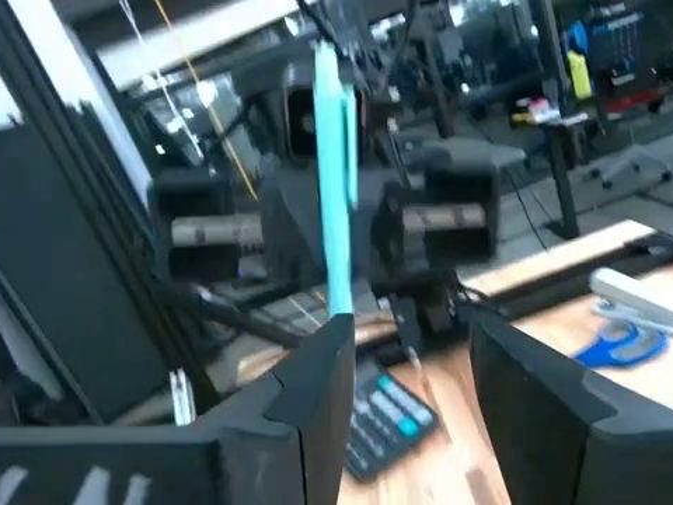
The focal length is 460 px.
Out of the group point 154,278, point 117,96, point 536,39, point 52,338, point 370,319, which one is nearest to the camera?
point 154,278

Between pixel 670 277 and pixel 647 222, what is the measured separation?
2306mm

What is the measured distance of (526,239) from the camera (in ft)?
9.404

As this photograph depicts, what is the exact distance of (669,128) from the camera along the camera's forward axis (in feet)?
10.570

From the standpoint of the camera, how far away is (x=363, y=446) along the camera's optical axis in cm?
51.0

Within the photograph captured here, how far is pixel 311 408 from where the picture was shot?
63 millimetres

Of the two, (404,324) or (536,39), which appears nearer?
(404,324)

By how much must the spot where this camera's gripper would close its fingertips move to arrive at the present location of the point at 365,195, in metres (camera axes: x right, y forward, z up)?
(-0.005, 0.112, 0.046)

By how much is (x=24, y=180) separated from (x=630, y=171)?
3.976 m

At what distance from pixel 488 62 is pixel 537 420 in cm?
375.8

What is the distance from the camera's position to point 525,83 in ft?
10.998

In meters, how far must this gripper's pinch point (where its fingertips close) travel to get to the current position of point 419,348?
0.567

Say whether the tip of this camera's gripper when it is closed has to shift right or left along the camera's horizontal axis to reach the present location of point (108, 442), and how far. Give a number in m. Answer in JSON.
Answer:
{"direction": "left", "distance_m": 0.037}

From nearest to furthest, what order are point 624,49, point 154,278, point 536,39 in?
point 154,278 → point 624,49 → point 536,39

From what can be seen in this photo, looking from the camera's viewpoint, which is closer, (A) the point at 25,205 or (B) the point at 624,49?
(B) the point at 624,49

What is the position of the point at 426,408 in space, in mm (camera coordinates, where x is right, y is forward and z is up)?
(108, 530, -185)

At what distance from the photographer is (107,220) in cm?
58.9

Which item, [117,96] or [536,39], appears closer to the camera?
[536,39]

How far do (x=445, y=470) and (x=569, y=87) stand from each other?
260.3 cm

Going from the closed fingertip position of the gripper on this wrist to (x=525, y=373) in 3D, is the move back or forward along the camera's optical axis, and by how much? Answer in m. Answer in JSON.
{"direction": "back", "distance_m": 0.036}

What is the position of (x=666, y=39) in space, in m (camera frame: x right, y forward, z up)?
(1.526, 1.955, 0.983)

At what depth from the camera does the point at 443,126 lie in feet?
4.855

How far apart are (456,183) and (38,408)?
69.6 cm

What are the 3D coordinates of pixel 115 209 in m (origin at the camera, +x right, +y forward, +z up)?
(-0.276, 0.594, 0.054)

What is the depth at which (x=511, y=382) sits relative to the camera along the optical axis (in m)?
0.078

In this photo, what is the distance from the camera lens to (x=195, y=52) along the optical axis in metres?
3.489

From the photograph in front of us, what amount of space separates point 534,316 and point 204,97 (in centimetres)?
347.5
